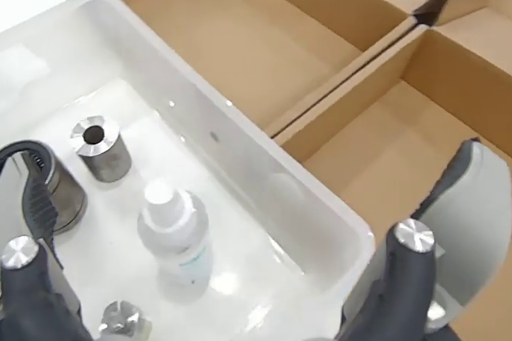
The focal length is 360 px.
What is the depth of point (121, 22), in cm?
30.4
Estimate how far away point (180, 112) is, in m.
0.31
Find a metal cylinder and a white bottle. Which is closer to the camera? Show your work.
Metal cylinder: pixel (97, 137), depth ~ 28.9 cm
White bottle: pixel (173, 219), depth ~ 18.0 cm
Depths: 18.0 < 28.9
Answer: white bottle
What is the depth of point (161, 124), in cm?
34.5
